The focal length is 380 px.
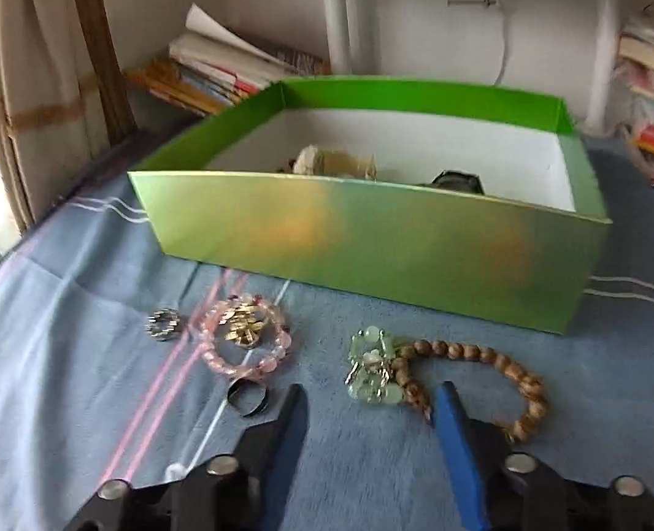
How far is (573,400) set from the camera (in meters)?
0.14

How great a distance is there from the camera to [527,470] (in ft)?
0.21

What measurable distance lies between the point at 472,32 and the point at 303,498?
55.2 centimetres

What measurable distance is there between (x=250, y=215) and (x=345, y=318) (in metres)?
0.08

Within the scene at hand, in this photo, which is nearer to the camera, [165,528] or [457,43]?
[165,528]

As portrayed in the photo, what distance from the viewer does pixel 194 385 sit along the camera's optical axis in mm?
181

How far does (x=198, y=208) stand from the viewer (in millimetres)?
218

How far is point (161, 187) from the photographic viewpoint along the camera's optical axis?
0.717 ft

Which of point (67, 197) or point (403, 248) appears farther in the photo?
point (67, 197)

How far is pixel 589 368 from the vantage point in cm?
14.8

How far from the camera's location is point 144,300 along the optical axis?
23.8 cm

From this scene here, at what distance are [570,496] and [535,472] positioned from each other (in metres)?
0.01

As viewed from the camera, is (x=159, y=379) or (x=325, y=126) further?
(x=325, y=126)

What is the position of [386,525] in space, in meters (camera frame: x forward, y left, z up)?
(0.117, -0.020, -0.098)

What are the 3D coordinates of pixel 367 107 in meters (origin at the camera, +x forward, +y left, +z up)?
(0.338, -0.036, 0.152)

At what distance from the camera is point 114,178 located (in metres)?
0.43

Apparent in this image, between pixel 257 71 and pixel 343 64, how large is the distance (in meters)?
0.12
